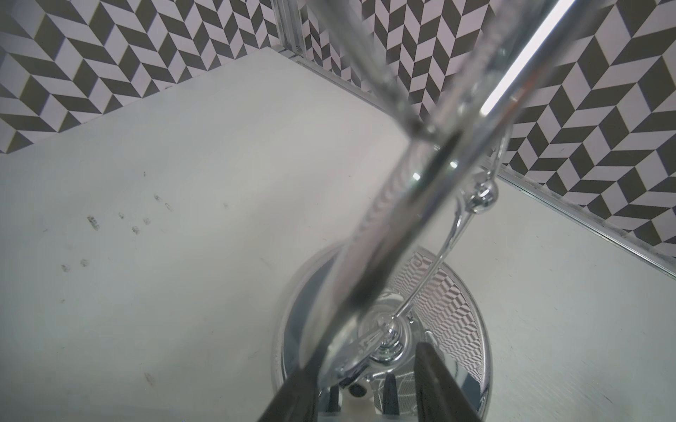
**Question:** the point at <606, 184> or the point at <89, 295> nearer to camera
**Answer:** the point at <89, 295>

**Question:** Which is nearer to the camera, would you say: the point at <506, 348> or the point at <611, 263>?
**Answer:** the point at <506, 348>

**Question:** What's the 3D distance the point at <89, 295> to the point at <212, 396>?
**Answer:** 13.2 centimetres

